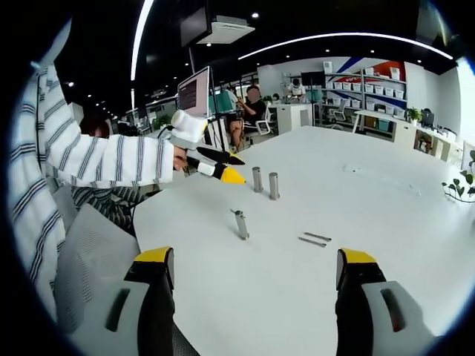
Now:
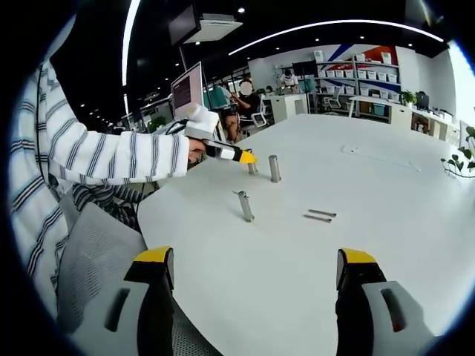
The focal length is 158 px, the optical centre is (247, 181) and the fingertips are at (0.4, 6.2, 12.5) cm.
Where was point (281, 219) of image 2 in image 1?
[276, 239]
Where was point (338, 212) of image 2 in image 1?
[334, 236]
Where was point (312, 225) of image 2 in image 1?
[307, 249]
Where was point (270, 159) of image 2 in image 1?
[270, 176]
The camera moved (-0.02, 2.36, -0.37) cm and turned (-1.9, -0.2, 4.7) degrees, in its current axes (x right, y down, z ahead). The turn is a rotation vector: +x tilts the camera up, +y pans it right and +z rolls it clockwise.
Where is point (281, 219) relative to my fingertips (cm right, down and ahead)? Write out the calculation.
Same point in image 1: (276, 239)
Lens distortion: too large to triangulate
Depth ≈ 27.4 cm
Right of the camera ≈ 6.2 cm
Down from the camera ≈ 6.8 cm
From the fingertips = (right, down, depth) − fingertips = (6.2, 6.8, 27.4) − (0.4, 6.2, 12.5) = (5.8, 0.6, 14.9) cm
Between the fingers? no
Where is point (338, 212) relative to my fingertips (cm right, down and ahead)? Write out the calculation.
Same point in image 1: (334, 236)
Lens distortion: too large to triangulate
Depth ≈ 24.9 cm
Right of the camera ≈ 16.7 cm
Down from the camera ≈ 5.6 cm
From the fingertips = (right, down, depth) − fingertips = (16.7, 5.6, 24.9) − (0.4, 6.2, 12.5) = (16.3, -0.6, 12.4) cm
Between the fingers? no
